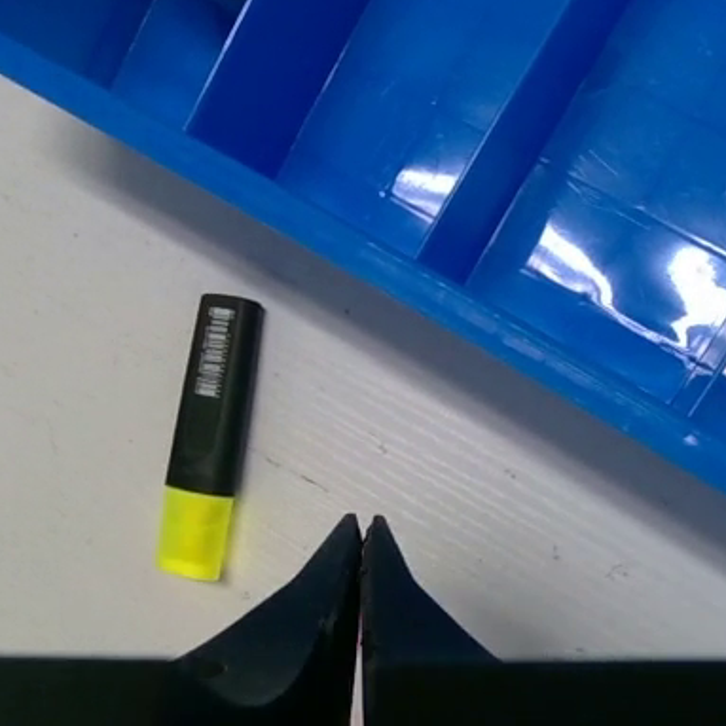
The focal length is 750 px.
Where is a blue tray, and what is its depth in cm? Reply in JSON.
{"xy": [704, 201], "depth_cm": 23.3}
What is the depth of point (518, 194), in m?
0.248
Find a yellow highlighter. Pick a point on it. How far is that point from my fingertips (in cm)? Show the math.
Where the fingertips would meet: at (363, 532), depth ~ 14.9 cm
Yellow highlighter: at (224, 363), depth ~ 26.8 cm
Ahead = object depth - fingertip depth = 26.8 - 14.9 = 11.9 cm
Right of the fingertips ~ -5.5 cm
Down from the fingertips ~ -4.8 cm
Distance = sqrt(ahead**2 + right**2 + down**2) = sqrt(11.9**2 + (-5.5)**2 + (-4.8)**2) = 14.0 cm
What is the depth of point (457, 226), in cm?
22.0
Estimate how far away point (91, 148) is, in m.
0.294
